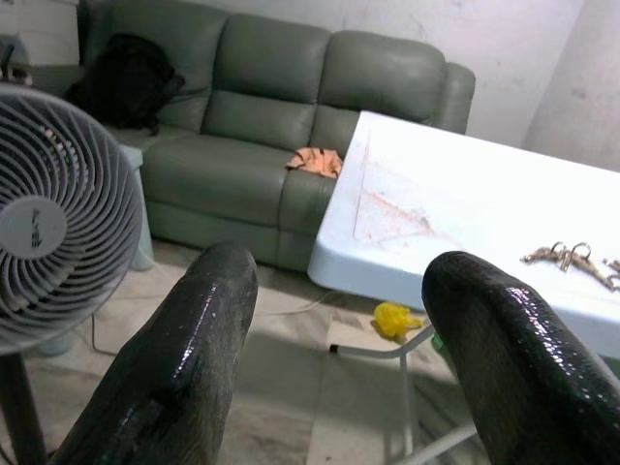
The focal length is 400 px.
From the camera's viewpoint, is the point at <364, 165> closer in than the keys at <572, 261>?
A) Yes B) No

B

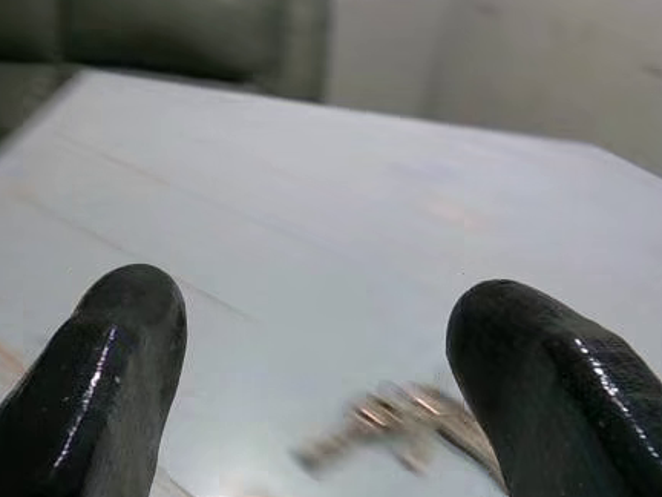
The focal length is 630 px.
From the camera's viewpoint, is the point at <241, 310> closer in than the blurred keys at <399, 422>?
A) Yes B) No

B

